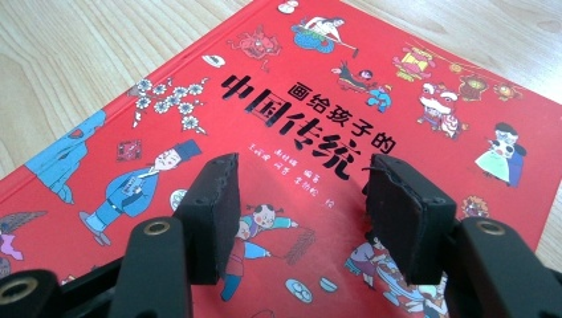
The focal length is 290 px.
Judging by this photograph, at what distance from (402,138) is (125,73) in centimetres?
14.7

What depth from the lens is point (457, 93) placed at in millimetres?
139

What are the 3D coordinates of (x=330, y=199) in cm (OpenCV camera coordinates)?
(2.0, 1.6, 11.2)

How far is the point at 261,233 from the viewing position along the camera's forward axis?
0.105m

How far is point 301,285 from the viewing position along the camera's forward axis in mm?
97

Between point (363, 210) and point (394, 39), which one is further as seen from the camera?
point (394, 39)

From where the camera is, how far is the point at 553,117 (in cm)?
13.3

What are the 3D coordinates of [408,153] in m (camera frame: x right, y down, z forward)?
(0.055, -0.002, 0.123)

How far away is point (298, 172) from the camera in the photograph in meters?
0.117

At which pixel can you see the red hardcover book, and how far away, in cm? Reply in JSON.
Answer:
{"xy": [318, 119], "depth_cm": 13.0}

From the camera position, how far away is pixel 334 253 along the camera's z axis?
102 mm

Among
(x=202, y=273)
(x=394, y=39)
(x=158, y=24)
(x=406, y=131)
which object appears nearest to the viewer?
(x=202, y=273)

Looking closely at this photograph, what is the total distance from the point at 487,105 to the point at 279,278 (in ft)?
0.409

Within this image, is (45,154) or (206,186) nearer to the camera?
(206,186)

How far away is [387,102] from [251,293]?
10.1 centimetres

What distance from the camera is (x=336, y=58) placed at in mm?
149

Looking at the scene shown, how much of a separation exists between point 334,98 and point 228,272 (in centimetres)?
8.8

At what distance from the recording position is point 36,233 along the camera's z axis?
0.104 m
